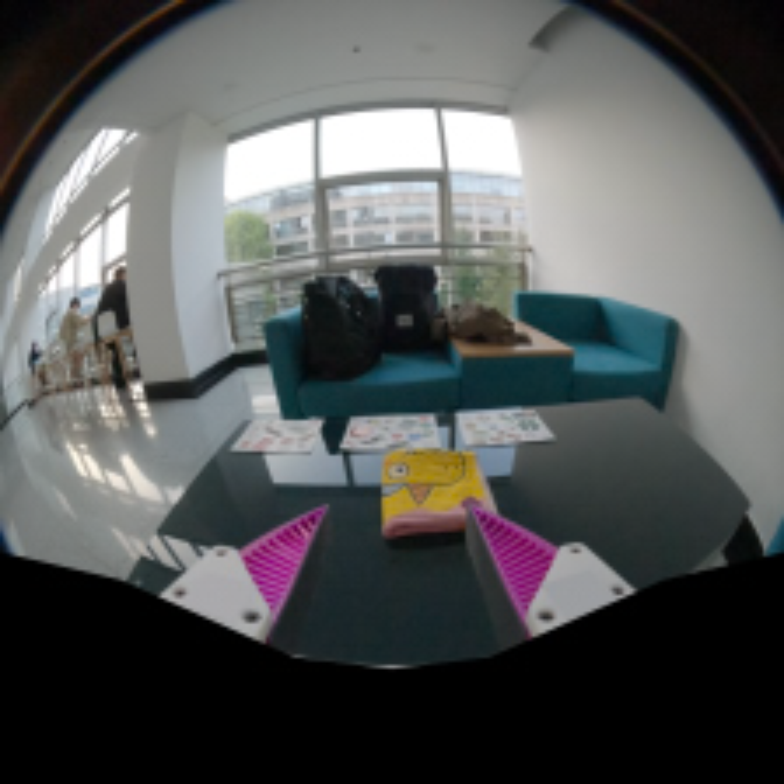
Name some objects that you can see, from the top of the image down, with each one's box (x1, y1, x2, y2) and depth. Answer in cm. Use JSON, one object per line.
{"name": "black backpack", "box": [374, 266, 438, 354], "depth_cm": 140.5}
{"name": "black backpack", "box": [301, 276, 382, 382], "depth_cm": 106.1}
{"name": "teal sofa", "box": [514, 290, 679, 410], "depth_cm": 132.5}
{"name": "brown cloth bag", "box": [444, 301, 532, 346], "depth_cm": 111.2}
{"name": "teal sofa", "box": [266, 308, 458, 420], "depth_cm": 107.7}
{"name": "white printed paper", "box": [458, 410, 553, 448], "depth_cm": 67.9}
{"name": "white printed paper", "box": [340, 413, 441, 452], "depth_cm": 70.5}
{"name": "white printed paper", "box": [231, 420, 322, 455], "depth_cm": 70.9}

